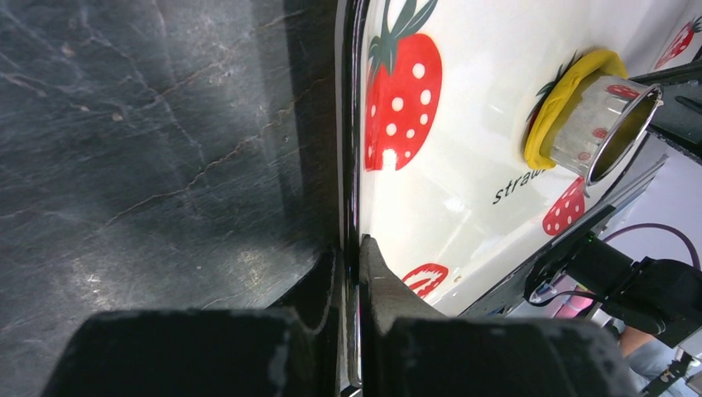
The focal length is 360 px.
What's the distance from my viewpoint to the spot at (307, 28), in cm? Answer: Around 9.2 centimetres.
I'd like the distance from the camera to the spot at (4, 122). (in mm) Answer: Around 67 millimetres.
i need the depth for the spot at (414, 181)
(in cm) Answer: Around 15.9 centimetres.
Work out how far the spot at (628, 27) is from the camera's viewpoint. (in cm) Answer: Around 20.8 centimetres.
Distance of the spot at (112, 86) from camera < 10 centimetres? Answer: Yes.
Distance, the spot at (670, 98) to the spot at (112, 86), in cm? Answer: Around 28.6 centimetres.
